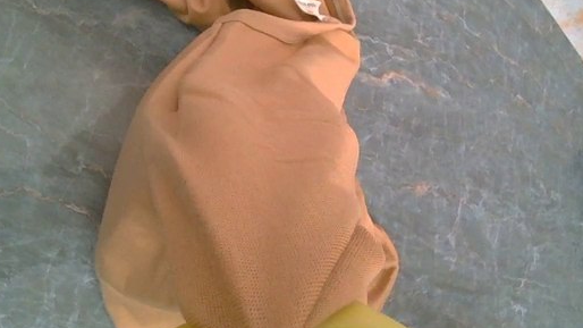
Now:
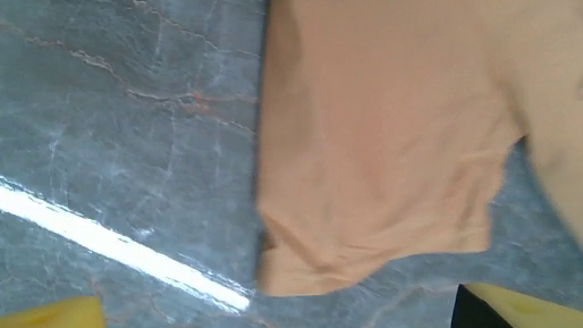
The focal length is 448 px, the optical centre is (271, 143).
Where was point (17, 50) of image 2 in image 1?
[35, 205]
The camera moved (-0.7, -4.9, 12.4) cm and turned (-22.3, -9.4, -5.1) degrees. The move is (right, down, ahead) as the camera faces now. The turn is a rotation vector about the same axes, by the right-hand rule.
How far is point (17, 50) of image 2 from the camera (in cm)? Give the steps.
Same point in image 1: (35, 205)
Lens distortion: small
Corrected for the turn = (35, 205) rotated by (22.3, 9.4, 5.1) degrees = (121, 12)
Parallax in x = 121 - 17 = 104 px
Pixels from centre = 121 - 271 = -150 px
Depth = (focal length * move right - pixels from centre * move ahead) / parallax = (448 * (-0.7) - (-150) * 12.4) / 104 = (-313.6 - (-1860)) / 104 = 1546.4 / 104 = 14.9 cm
